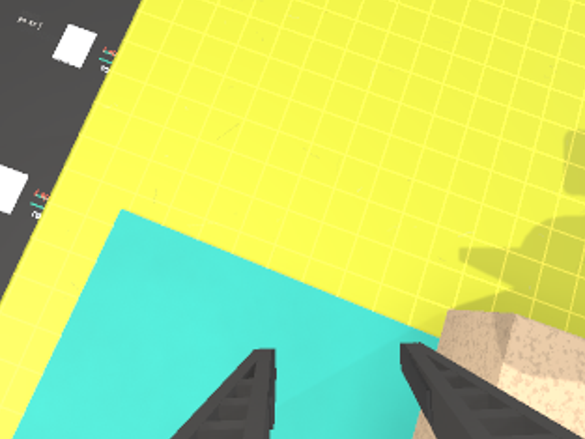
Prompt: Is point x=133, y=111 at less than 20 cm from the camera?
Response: No

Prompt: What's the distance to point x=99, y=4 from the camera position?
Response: 1.269 m

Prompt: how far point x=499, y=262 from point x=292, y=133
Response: 0.144 m

